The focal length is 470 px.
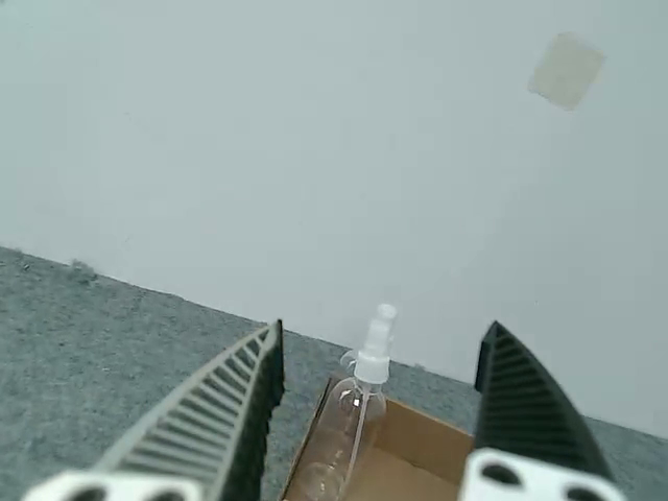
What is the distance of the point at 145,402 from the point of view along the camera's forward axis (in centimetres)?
39.9

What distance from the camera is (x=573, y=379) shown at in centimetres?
58.8

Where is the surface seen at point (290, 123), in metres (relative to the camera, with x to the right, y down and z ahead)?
(-0.045, -0.141, 0.511)

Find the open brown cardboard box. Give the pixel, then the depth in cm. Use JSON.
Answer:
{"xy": [416, 439], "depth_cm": 41.7}

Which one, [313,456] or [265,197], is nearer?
[313,456]

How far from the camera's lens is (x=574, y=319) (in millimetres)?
553

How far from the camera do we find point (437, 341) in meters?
0.595

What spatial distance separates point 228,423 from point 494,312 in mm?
527

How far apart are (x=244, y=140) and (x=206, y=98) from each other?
58mm

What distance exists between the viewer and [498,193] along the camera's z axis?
512 mm

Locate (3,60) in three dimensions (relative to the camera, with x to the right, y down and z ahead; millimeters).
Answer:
(-351, -207, 501)

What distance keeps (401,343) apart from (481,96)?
1.008ft

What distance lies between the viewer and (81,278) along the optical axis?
0.535 m

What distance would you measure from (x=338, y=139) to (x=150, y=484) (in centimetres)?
47.0

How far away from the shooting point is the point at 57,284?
0.509 meters

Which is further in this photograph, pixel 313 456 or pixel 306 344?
pixel 306 344

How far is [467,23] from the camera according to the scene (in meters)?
0.449

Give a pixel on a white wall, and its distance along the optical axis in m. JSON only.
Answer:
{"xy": [314, 158], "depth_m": 0.524}
